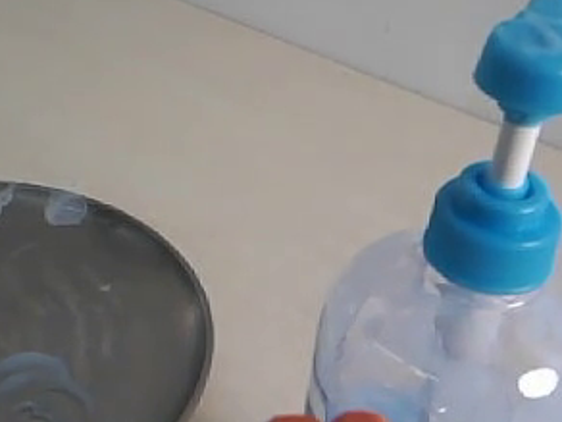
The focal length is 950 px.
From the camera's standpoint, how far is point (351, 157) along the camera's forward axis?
2.244 ft

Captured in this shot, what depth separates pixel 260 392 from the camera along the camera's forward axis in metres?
0.488

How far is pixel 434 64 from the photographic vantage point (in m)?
0.750

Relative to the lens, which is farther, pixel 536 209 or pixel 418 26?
pixel 418 26

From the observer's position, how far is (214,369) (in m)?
0.499

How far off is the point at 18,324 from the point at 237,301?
0.120 meters

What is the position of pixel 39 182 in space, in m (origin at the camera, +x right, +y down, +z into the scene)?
(-0.156, -0.019, 0.619)

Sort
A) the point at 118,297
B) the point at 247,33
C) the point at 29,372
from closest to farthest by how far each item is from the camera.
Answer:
1. the point at 29,372
2. the point at 118,297
3. the point at 247,33

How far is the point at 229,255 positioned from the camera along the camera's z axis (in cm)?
57.8

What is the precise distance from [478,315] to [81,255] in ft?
1.131

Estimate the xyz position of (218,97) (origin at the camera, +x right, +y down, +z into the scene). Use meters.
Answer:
(-0.048, -0.088, 0.736)

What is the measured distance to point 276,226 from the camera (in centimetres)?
60.7

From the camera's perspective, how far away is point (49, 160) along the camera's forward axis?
64.1 cm

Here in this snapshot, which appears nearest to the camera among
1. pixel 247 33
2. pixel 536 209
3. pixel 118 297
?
pixel 536 209

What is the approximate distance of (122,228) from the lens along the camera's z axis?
0.568 meters

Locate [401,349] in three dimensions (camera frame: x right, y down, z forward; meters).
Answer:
(0.034, 0.039, 0.264)

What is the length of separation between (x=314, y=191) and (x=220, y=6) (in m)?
0.279

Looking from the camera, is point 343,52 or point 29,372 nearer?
point 29,372

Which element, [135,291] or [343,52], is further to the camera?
[343,52]

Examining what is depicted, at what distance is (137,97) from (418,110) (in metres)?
0.219

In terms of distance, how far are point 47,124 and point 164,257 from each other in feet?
0.609

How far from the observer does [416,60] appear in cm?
75.8

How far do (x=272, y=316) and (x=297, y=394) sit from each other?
60mm
